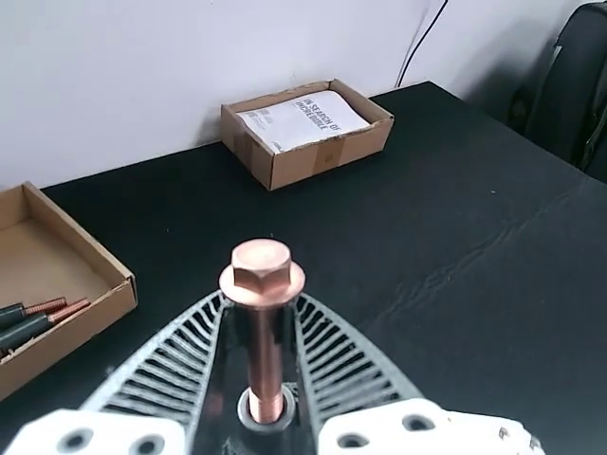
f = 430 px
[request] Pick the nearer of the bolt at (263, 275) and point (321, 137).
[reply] the bolt at (263, 275)
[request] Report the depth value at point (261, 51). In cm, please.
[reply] 50.6 centimetres
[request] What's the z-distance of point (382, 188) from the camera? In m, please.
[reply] 0.528 metres
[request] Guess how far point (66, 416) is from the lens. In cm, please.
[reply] 7.4 centimetres
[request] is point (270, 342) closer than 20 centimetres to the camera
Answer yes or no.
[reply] yes
